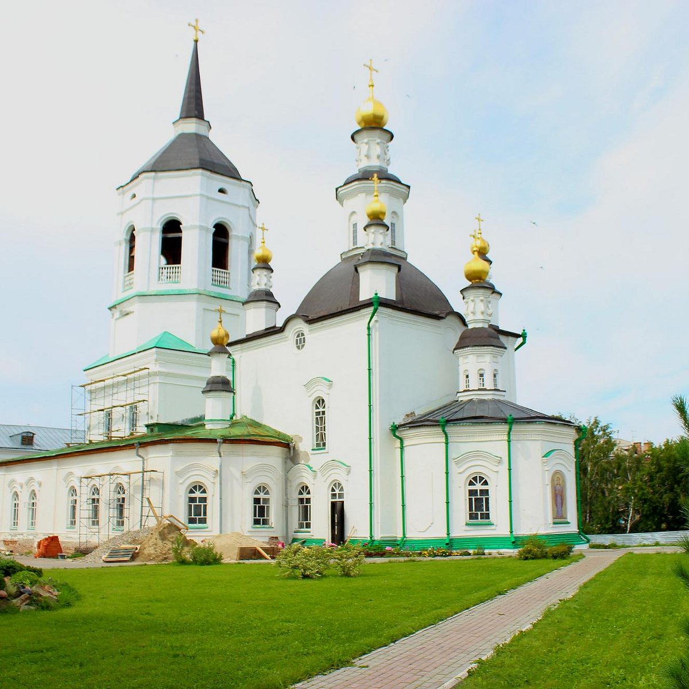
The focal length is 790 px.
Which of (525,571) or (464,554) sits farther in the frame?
(464,554)

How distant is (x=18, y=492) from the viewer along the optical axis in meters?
32.0

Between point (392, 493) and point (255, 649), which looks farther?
point (392, 493)

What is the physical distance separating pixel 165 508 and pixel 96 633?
15646 mm

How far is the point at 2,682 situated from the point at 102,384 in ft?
90.9

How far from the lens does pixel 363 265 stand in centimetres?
2414

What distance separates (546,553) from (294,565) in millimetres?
6895

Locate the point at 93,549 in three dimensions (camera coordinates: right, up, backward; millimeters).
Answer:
(-8326, -6803, -26141)

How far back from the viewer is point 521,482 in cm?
2142

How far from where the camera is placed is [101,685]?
245 inches

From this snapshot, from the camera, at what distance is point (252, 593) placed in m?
11.9

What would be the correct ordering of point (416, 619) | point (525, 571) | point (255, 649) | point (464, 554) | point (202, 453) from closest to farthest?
point (255, 649)
point (416, 619)
point (525, 571)
point (464, 554)
point (202, 453)

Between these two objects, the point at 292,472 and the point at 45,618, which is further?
the point at 292,472

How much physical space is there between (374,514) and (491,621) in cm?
1335

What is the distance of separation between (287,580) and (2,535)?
2280 cm

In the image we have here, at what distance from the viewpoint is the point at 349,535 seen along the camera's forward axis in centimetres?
2280

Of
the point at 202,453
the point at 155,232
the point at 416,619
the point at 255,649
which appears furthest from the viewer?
the point at 155,232

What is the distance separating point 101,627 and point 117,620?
487 millimetres

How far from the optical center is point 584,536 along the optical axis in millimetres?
23312

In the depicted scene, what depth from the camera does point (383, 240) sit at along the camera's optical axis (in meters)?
25.4

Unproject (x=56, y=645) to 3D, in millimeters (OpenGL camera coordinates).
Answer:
(-2824, -2948, -7734)

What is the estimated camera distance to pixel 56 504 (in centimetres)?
2930

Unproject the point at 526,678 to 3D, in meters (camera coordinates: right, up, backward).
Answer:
(1.47, -2.69, -6.34)
